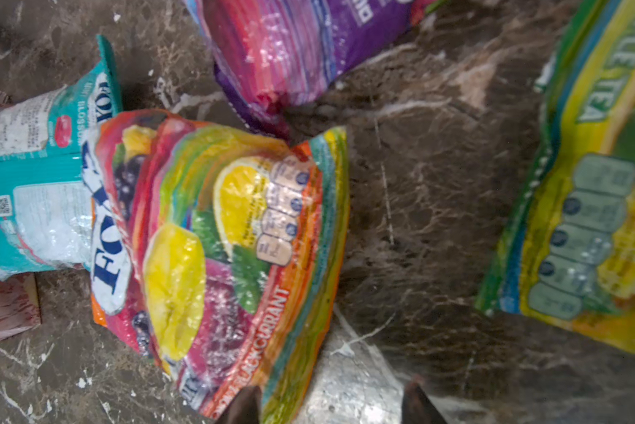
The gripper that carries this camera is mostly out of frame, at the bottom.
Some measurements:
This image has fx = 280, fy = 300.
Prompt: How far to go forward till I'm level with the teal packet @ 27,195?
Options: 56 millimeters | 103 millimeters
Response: 103 millimeters

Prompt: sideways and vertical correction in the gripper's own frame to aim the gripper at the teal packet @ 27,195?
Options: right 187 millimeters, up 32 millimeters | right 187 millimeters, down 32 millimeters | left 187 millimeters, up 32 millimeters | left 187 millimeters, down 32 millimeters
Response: left 187 millimeters, up 32 millimeters

